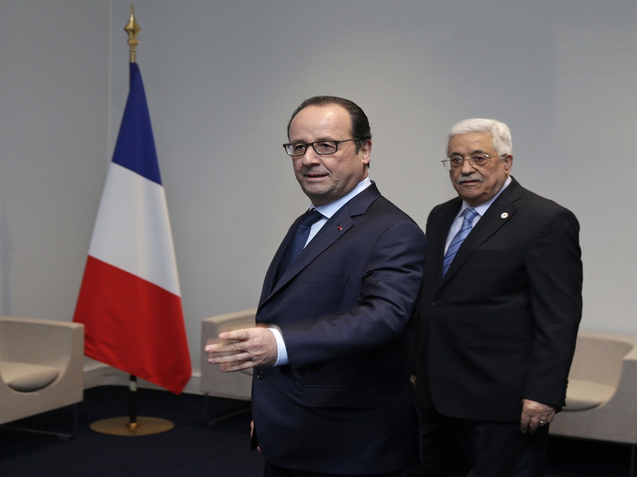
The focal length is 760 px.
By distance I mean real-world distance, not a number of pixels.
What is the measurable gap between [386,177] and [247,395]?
1822 millimetres

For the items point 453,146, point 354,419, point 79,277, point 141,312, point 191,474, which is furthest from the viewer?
point 79,277

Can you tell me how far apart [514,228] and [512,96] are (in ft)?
8.90

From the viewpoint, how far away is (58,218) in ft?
18.4

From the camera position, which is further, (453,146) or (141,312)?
(141,312)

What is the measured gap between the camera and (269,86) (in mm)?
5748

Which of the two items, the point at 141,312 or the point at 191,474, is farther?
the point at 141,312

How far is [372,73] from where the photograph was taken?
5464mm

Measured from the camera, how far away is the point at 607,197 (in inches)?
192

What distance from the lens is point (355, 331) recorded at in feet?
5.09

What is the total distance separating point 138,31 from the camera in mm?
4776

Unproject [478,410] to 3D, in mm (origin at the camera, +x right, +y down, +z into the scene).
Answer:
(532, 574, 2552)

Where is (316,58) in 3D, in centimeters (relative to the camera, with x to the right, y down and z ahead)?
(-2, -134, 562)

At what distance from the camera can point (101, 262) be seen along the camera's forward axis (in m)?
4.67

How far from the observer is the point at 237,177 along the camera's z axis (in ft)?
19.1

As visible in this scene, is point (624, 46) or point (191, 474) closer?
point (191, 474)

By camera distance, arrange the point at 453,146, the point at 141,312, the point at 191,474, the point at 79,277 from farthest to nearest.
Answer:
the point at 79,277, the point at 141,312, the point at 191,474, the point at 453,146

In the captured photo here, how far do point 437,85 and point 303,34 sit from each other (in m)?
1.11

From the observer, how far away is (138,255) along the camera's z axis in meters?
4.68

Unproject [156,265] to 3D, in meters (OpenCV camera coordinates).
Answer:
(-1.01, 0.17, 4.73)

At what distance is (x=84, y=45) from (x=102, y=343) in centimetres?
250

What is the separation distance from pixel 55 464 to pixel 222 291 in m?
2.16

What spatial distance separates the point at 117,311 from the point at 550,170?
9.56 ft
